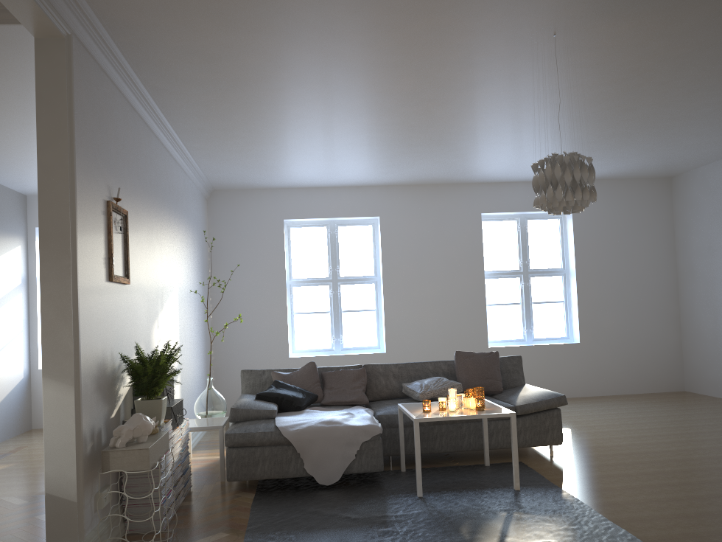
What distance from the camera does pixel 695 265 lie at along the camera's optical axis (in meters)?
8.17

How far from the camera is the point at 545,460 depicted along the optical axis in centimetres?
503

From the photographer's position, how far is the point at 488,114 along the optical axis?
543cm

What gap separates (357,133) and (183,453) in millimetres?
3064

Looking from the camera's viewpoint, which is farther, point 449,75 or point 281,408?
point 281,408

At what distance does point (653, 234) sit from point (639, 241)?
0.22 m

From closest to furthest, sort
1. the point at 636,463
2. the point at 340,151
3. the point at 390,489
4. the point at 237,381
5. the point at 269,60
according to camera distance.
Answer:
the point at 269,60
the point at 390,489
the point at 636,463
the point at 340,151
the point at 237,381

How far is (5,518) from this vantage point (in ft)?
13.5

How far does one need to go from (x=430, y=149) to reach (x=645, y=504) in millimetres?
3842

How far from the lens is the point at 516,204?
27.6 feet

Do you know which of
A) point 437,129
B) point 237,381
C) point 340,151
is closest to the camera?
point 437,129

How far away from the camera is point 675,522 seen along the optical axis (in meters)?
3.50

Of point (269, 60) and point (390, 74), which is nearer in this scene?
point (269, 60)

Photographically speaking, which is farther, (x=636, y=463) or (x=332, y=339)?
(x=332, y=339)

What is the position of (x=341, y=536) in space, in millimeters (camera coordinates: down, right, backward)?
(1425, -105, -3482)

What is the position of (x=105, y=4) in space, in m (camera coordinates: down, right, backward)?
(-1.32, -1.27, -3.27)

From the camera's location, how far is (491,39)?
392 cm

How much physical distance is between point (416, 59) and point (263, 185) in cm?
404

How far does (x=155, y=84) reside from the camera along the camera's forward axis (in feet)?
14.4

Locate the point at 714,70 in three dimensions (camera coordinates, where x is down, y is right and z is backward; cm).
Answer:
(-141, 248, -463)

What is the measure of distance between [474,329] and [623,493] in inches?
167

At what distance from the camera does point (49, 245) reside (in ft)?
10.3

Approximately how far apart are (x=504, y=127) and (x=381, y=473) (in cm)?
316
